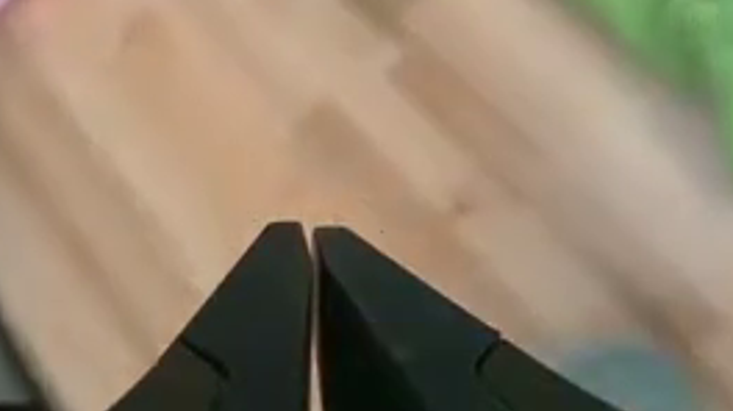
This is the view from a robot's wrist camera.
- I need to know which is nearer the camera, the surface at column 434, row 329 or the surface at column 79, row 365.
a. the surface at column 79, row 365
b. the surface at column 434, row 329
- b. the surface at column 434, row 329
- How far away does the surface at column 440, row 342 sit from the point where this was shot?
a. 11.2 in
b. 3.1 in
c. 5.9 in
- b. 3.1 in
- distance from camera to the surface at column 562, row 45?
a. 31.0 in
b. 16.5 in
c. 109.7 in
d. 58.3 in
- b. 16.5 in
- Looking at this photo, would you say the surface at column 681, row 292 is nearer to the camera than the surface at column 126, row 281?
a. No
b. Yes
- b. Yes
